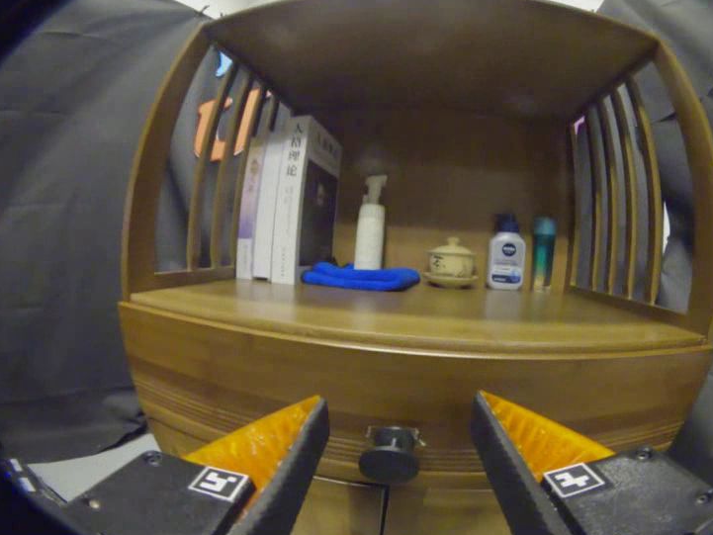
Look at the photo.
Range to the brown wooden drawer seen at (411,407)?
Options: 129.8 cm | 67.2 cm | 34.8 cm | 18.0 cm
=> 18.0 cm
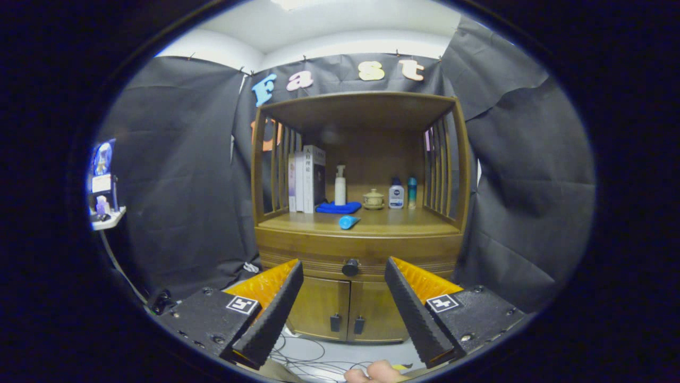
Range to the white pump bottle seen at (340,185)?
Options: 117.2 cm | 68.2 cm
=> 68.2 cm
